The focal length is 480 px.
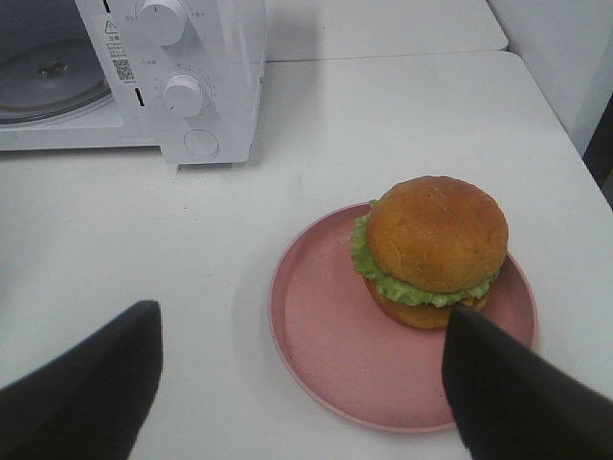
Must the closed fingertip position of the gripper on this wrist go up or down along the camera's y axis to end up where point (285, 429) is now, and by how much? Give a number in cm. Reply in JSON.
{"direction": "down", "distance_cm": 12.4}

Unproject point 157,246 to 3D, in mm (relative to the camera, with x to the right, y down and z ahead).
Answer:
(-146, 33, 470)

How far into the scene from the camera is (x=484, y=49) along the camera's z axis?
0.667 metres

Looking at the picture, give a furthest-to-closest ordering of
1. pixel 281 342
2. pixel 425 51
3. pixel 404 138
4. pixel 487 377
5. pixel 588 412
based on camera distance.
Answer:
pixel 425 51 → pixel 404 138 → pixel 281 342 → pixel 487 377 → pixel 588 412

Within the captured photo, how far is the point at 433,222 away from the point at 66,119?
0.412 meters

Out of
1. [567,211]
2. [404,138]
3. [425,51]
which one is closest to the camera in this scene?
[567,211]

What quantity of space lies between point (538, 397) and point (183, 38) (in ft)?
1.343

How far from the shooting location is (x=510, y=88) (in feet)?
1.984

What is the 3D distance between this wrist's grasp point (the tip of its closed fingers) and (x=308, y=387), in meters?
0.242

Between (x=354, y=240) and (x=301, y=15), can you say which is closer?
(x=354, y=240)

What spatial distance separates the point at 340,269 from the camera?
43.1cm

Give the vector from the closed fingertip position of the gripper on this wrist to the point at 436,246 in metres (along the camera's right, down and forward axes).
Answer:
(0.090, -0.008, 0.213)

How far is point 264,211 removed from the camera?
49.3cm

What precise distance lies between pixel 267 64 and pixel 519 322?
0.485 m

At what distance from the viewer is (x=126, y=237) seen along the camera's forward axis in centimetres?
48.1

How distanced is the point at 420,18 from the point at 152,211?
50.5 cm

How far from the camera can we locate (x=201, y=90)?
1.472ft

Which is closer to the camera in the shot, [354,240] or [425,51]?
[354,240]

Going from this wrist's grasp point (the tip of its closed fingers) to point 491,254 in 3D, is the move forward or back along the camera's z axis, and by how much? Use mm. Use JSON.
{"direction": "forward", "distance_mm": 216}

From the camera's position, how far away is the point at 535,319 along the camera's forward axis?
361mm

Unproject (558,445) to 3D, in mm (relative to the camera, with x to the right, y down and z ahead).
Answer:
(40, 37, 76)

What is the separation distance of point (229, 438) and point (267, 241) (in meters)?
0.180

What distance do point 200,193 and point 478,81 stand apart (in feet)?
1.244

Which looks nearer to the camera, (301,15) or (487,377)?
(487,377)

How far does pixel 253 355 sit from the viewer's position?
386mm

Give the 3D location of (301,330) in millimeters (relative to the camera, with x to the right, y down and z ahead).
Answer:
(-4, 96, 392)

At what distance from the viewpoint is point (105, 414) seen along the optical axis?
8.6cm
